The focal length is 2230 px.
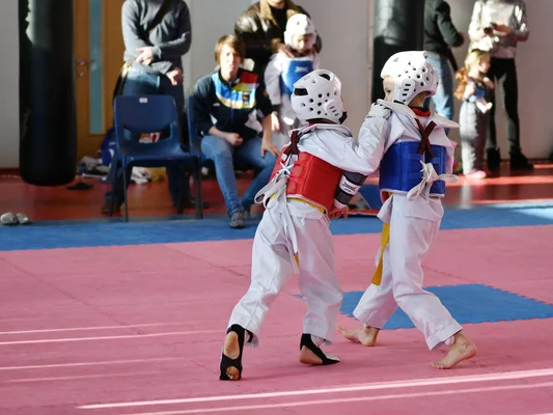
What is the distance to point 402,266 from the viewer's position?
9550 millimetres

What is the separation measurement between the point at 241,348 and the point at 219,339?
4.40 feet

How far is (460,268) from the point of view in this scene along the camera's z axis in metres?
14.3

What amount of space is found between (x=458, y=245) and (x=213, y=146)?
2732 millimetres

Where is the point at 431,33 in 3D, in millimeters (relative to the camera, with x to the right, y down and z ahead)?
(1659, -1865, 23947)

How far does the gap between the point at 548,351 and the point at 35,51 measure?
989 centimetres

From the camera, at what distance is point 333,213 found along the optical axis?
9.68 metres

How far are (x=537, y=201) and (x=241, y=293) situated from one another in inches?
324

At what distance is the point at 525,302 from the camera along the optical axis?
12.2 meters

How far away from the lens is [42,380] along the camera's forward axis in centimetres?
898

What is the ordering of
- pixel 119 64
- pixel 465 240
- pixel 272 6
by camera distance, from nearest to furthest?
1. pixel 465 240
2. pixel 272 6
3. pixel 119 64

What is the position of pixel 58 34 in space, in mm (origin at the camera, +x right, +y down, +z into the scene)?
(-1879, -1490, 19225)

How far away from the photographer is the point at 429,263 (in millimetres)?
14638

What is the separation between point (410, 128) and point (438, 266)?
4.93 meters

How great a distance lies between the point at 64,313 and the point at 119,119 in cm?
690

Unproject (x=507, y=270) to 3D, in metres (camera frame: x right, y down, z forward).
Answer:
(1.47, 0.40, 14.17)

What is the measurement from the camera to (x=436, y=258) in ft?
49.0

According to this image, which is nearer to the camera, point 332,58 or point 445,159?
point 445,159

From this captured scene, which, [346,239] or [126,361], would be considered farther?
[346,239]

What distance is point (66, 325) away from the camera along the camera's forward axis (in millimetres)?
10987

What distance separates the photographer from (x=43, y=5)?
62.4 feet

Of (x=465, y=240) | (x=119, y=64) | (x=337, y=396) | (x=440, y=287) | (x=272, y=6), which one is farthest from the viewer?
(x=119, y=64)
